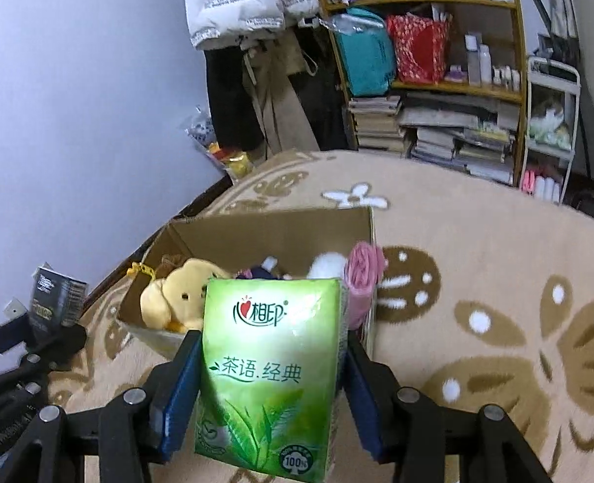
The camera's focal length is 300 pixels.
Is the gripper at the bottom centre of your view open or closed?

It is closed around the item between its jaws.

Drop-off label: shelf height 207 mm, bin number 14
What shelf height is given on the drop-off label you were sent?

207 mm

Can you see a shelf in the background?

Yes, there is a shelf in the background.

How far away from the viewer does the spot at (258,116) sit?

113.7 centimeters.

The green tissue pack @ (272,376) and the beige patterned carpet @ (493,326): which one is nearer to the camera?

The green tissue pack.

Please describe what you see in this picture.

A gripper with blue-lined jaws holds a green pack in front of an open cardboard box with a yellow plush and a pink roll inside, on a beige flower-patterned cover, with a cluttered shelf and hanging clothes behind.

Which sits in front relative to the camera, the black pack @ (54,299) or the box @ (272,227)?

The black pack.

